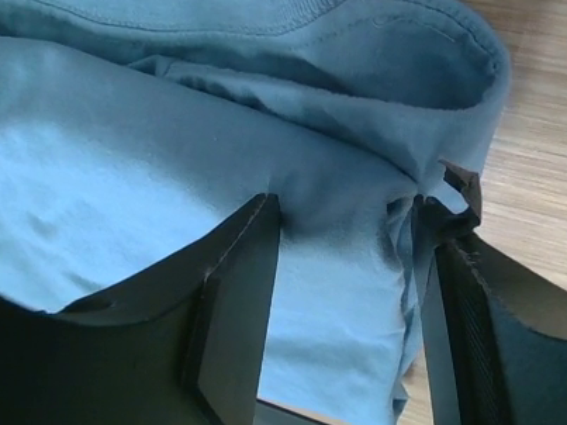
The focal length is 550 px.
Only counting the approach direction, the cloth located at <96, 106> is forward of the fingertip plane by 1.3 inches.
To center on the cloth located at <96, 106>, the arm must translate left.
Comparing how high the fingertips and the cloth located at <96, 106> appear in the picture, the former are lower.
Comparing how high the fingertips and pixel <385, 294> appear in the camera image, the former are higher.
